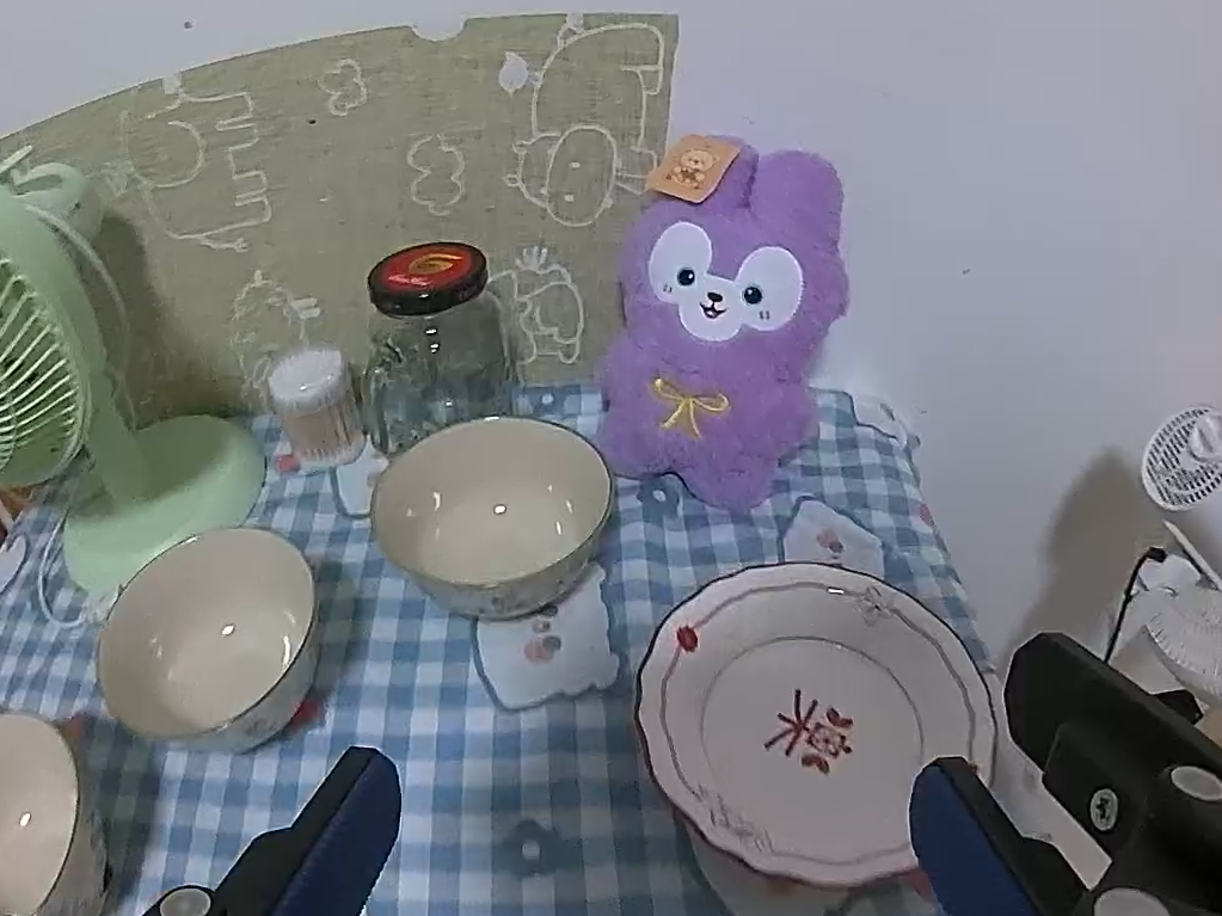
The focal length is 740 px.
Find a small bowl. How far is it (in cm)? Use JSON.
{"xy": [208, 647], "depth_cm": 34.1}
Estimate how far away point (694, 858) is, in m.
0.314
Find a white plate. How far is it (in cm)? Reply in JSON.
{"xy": [798, 695], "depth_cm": 36.8}
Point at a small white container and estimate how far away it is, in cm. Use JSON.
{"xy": [314, 393], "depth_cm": 43.1}
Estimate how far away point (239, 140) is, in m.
0.359
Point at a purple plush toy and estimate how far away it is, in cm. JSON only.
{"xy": [732, 281], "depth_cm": 38.9}
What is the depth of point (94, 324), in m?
0.269
